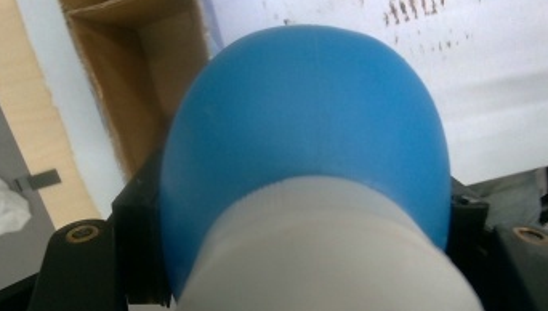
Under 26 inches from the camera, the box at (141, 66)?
yes
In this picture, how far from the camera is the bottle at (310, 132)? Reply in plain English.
3.0 inches, roughly.
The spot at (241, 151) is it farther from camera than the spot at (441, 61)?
no
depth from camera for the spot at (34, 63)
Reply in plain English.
The spot at (34, 63) sits about 16.3 inches away.
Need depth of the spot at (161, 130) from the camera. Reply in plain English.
I'd estimate 15.1 inches.
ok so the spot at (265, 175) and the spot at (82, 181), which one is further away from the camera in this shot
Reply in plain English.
The spot at (82, 181), I'd say.
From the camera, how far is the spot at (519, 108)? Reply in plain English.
Approximately 17.8 inches.
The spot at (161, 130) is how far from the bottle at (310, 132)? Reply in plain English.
It's about 13.3 inches.
